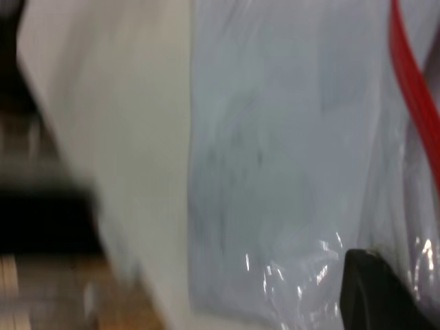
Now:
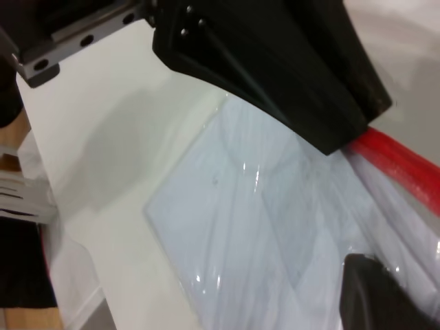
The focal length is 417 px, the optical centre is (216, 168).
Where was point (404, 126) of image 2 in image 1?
out of view
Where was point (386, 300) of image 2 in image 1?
on the gripper
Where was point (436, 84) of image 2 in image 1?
out of view
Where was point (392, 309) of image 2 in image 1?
on the gripper
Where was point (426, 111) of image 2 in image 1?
out of view
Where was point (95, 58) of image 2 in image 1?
out of view
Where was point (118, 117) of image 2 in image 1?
out of view
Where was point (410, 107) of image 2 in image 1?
out of view
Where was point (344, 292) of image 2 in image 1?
on the gripper
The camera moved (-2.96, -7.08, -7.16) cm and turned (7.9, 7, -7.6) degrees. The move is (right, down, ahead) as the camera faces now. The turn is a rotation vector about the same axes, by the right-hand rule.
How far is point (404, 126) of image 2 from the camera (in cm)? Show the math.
In image 1: out of view, so can't triangulate
Depth by eye ≈ 25.8 cm
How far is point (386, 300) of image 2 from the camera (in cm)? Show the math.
In image 1: it moves with the camera, so can't triangulate
Depth by eye ≈ 9.7 cm
